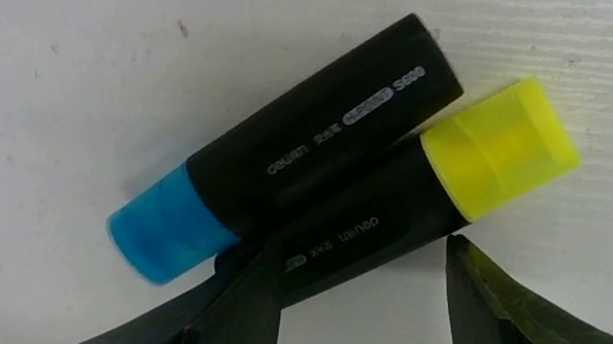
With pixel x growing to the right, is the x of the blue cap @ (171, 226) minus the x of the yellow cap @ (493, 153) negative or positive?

negative

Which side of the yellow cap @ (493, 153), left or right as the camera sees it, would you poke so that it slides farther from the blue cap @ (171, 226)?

left

